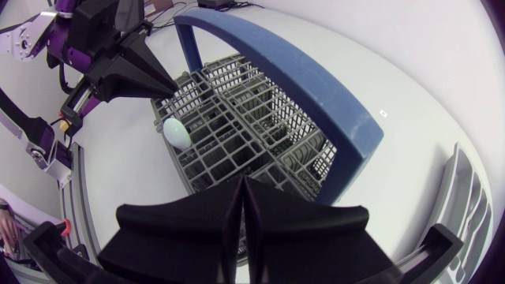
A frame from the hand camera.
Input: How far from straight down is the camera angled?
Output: 32 degrees
